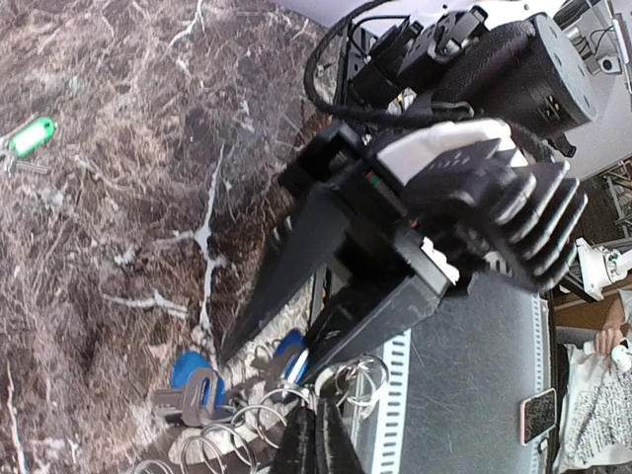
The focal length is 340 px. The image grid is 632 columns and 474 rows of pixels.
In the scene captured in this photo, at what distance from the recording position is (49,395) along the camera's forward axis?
0.180 m

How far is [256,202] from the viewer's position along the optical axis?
32.0 centimetres

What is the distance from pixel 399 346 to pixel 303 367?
0.239 metres

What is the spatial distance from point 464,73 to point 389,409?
0.308m

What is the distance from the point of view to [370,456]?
283 millimetres

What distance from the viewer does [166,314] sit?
0.810 ft

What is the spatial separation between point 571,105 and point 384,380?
294 millimetres

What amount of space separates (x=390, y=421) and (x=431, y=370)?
8.1cm

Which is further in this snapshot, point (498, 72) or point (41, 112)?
point (41, 112)

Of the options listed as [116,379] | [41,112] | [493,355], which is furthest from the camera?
[493,355]

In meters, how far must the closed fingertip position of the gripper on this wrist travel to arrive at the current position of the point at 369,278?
0.084

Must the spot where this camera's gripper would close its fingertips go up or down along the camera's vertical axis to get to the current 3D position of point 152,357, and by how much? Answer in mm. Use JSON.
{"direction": "down", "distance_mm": 37}

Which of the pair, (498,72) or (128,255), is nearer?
(498,72)

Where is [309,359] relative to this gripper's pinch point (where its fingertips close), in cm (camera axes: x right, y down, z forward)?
(-0.2, -0.2, 4.7)

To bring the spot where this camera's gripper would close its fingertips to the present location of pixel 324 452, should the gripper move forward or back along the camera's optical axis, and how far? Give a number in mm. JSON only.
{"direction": "back", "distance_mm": 25}

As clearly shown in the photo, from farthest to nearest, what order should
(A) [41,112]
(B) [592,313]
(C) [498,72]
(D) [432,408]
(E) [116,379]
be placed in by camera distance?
(B) [592,313] → (D) [432,408] → (A) [41,112] → (E) [116,379] → (C) [498,72]

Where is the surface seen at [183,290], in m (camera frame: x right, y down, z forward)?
(-0.101, 0.042, 0.260)

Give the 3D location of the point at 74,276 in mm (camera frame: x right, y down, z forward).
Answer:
(-180, 29, 218)

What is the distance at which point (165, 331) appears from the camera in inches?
9.53

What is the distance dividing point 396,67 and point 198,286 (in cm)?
32.3

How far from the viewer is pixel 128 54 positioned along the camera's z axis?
0.300 meters

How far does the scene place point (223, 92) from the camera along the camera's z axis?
34.5 cm

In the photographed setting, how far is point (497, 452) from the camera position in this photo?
0.369 m

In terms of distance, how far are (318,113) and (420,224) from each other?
1.003 ft

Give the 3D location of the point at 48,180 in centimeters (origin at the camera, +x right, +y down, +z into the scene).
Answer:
(-22.0, -5.0, 22.7)

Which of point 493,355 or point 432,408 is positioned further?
point 493,355

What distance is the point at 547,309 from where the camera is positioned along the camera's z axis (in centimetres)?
55.8
